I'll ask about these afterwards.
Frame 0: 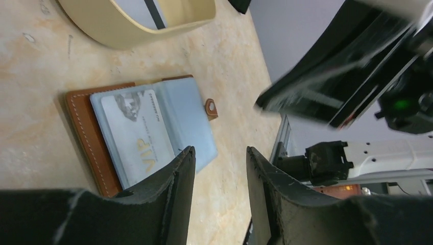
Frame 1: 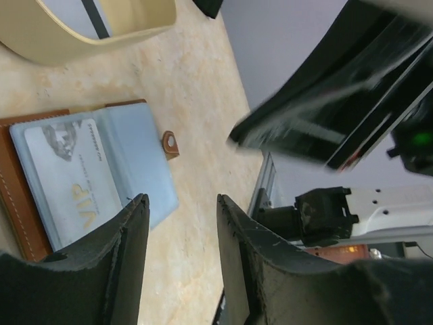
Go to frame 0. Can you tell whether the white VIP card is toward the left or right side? left
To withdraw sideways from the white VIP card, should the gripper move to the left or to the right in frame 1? right
